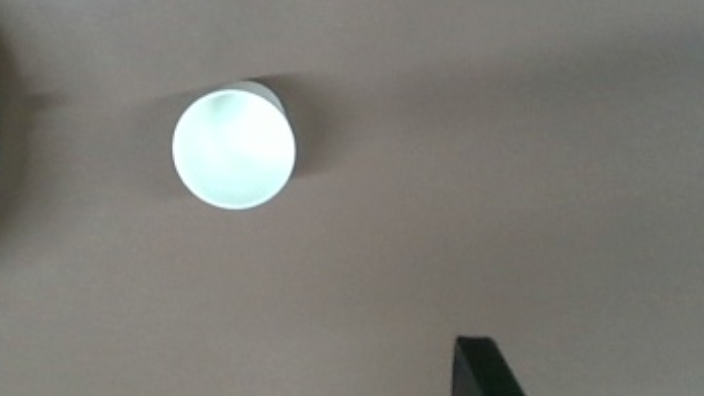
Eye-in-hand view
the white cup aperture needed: 77 mm
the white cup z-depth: 503 mm
